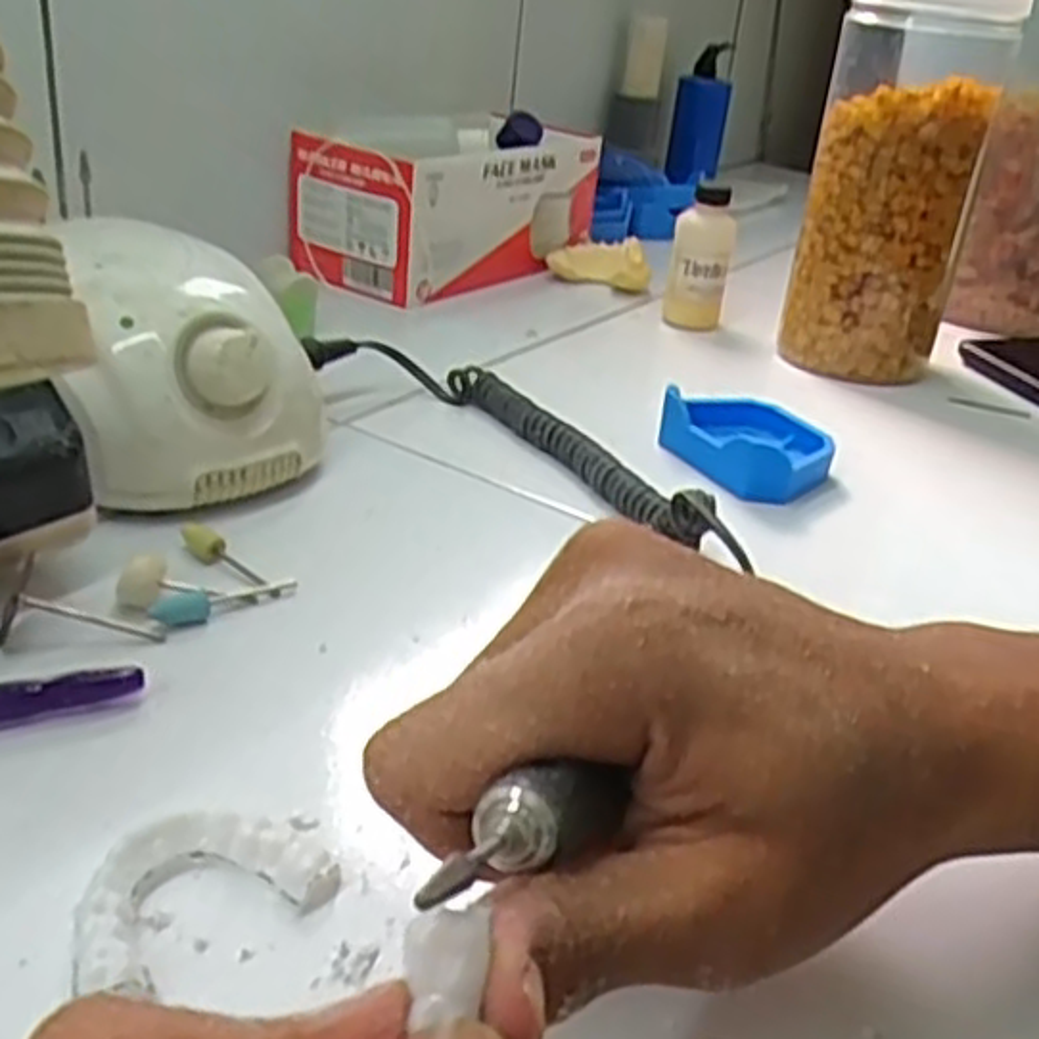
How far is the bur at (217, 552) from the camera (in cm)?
38.6
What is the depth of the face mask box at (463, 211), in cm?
74.2
